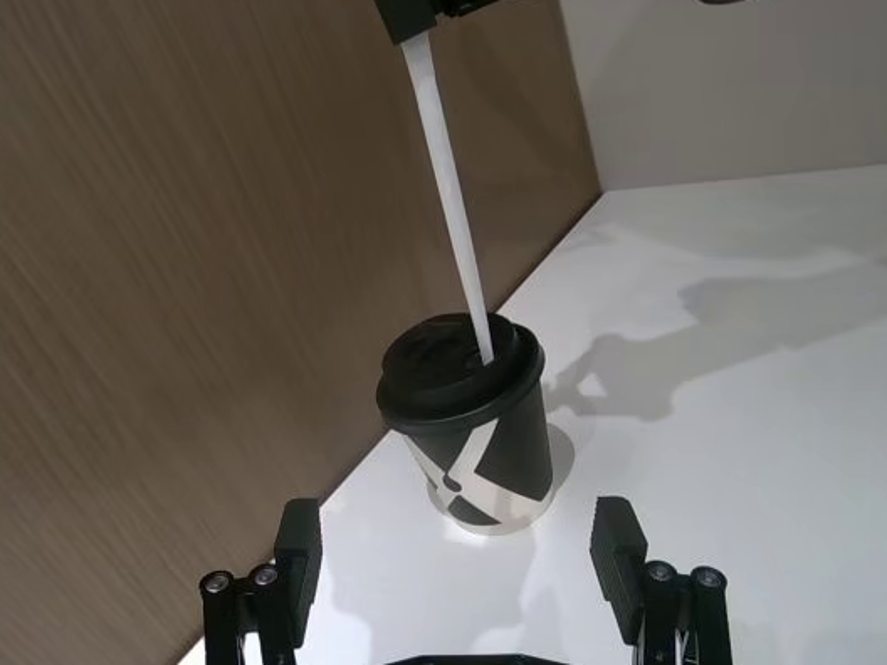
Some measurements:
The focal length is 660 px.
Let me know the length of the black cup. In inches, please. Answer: approximately 4.8 inches
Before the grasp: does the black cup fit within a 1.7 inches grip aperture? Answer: no
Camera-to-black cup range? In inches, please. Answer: approximately 12.5 inches
